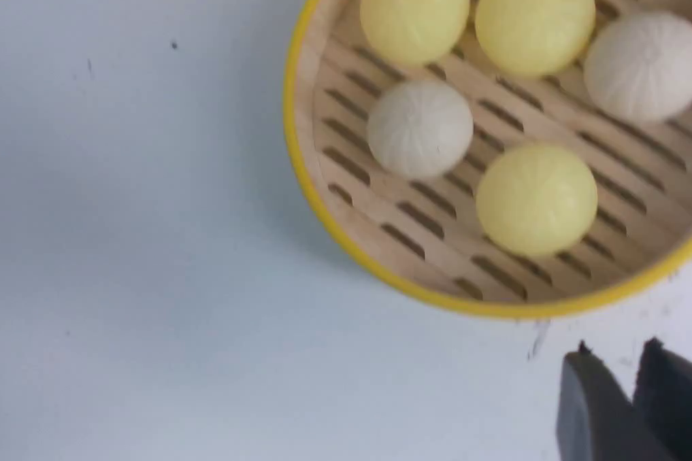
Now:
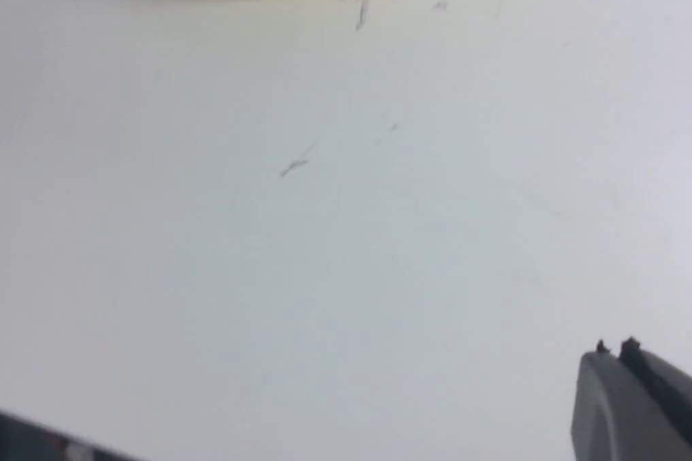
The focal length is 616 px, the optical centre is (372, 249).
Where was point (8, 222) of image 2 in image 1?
[129, 443]
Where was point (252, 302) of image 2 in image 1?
out of view
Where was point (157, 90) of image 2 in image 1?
[295, 360]
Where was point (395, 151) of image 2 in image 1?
out of view
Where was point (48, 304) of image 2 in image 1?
out of view
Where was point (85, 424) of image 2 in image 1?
out of view
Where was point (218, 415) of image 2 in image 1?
out of view
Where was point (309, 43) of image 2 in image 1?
[464, 367]
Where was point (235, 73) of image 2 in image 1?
[379, 371]
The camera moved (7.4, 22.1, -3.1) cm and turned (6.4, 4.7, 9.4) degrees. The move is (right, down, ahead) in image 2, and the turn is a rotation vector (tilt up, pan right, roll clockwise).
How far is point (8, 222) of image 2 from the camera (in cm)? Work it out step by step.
In image 1: (129, 443)
Lens distortion: small
Without the rotation = (129, 443) rotated by (-6.4, -4.7, -9.4) degrees = (100, 576)
Shift in y = 576 − 222 = 354 px
Pixels from centre = 576 − 249 = 327 px
Depth = (focal length × move down − pixels from centre × move ahead) ÷ shift = (616 × 22.1 − 327 × (-3.1)) ÷ 354 = (13613.6 − (-1013.7)) ÷ 354 = 14627.3 ÷ 354 = 41.3 cm
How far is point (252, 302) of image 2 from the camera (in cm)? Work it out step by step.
In image 1: out of view, so can't triangulate
Depth by eye ≈ 36.7 cm
